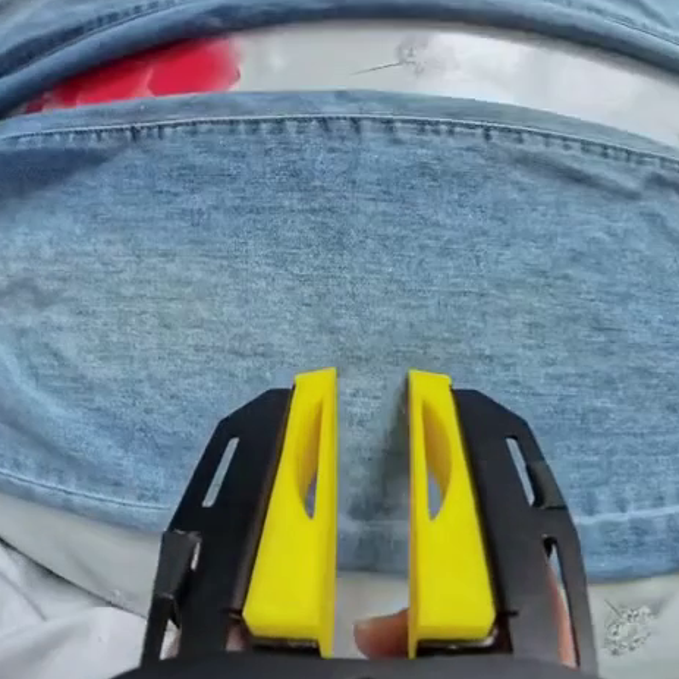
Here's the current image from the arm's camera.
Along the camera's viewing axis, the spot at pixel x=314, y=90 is nineteen centimetres out.
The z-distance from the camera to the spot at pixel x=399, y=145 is seventeen centimetres.
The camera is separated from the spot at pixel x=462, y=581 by six centimetres.
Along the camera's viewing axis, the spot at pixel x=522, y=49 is eighteen centimetres out.
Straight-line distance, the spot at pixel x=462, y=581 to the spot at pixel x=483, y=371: ten centimetres.
